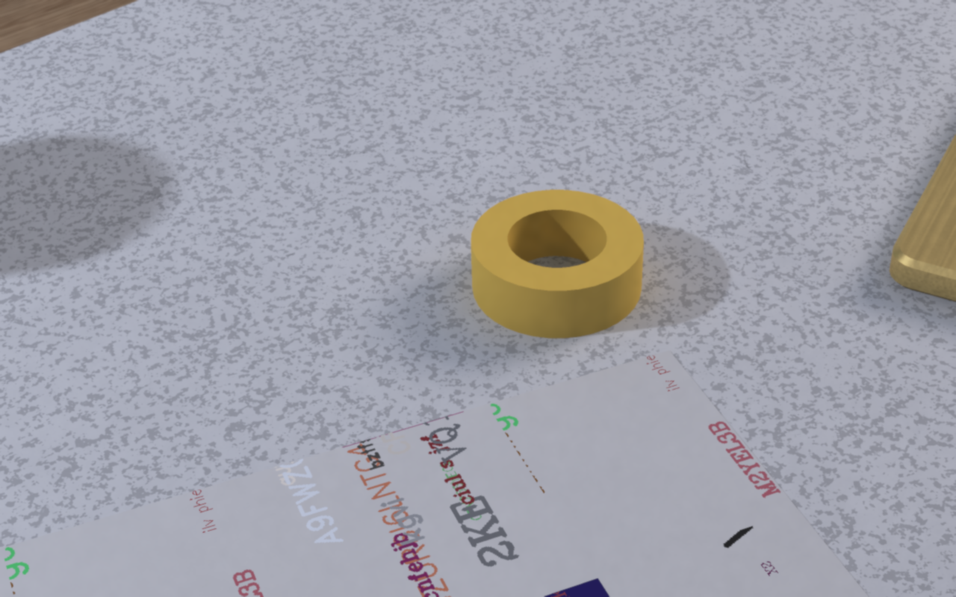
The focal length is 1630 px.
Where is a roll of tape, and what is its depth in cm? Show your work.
Pixel: (556, 290)
Endpoints: (471, 264), (642, 264)
Apparent size = 642 − 471 = 171 px
Actual size ≈ 5.4 cm
Depth = focal length × actual size ÷ apparent size = 1630 × 5.4 ÷ 171 = 51.5 cm
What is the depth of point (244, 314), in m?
0.53
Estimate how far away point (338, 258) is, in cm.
54.9
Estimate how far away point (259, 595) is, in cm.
43.0
